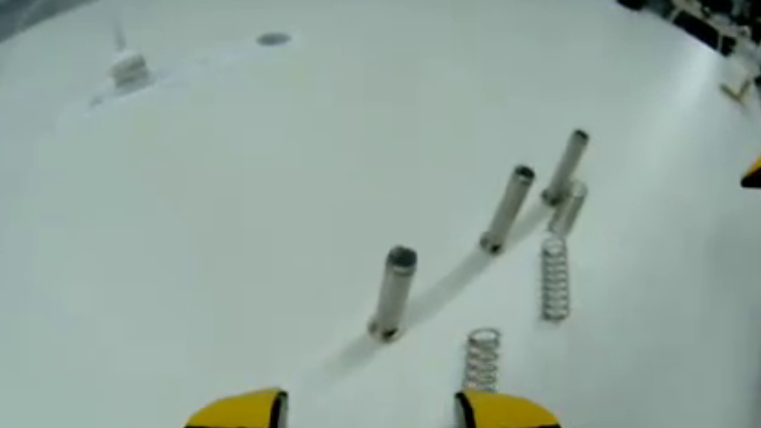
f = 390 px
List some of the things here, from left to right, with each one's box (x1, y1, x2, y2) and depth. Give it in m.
metal cylinder: [368, 246, 417, 342], 0.138 m
metal spring: [463, 329, 502, 391], 0.176 m
metal cylinder: [480, 165, 535, 253], 0.180 m
metal spring: [540, 233, 570, 321], 0.198 m
metal cylinder: [542, 129, 588, 206], 0.242 m
metal cylinder: [550, 180, 586, 237], 0.235 m

